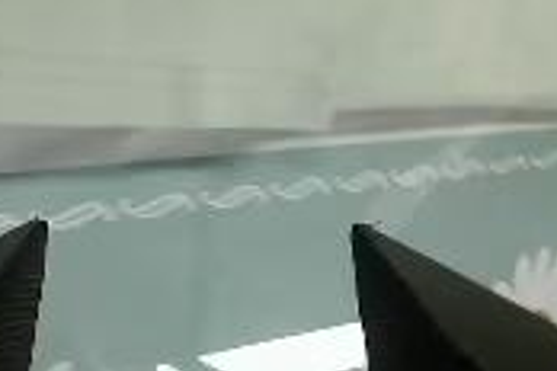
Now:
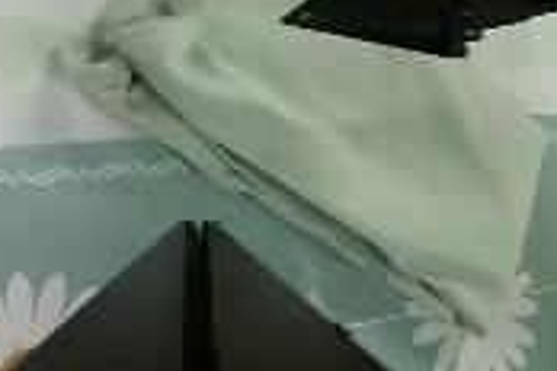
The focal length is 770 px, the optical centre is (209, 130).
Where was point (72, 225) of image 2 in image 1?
[95, 279]
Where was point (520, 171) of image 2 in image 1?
out of view
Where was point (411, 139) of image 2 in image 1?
[527, 147]
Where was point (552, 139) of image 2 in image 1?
out of view
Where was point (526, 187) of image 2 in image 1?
out of view
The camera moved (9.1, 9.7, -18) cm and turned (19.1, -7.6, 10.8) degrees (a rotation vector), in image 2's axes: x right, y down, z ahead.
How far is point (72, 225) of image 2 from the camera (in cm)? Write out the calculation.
Same point in image 1: (95, 279)
Lens distortion: small
Corrected for the turn = (95, 279) rotated by (-19.1, 7.6, -10.8) degrees = (250, 584)
Shift in y = 584 - 225 = 359 px
Pixels from centre = 584 - 130 = 454 px
Depth = (focal length * move down - pixels from centre * move ahead) / shift = (770 * 9.7 - 454 * (-18)) / 359 = (7469 - (-8172)) / 359 = 15641 / 359 = 43.6 cm
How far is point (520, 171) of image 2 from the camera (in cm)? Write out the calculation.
Same point in image 1: out of view, so can't triangulate
Estimated depth: about 57.4 cm
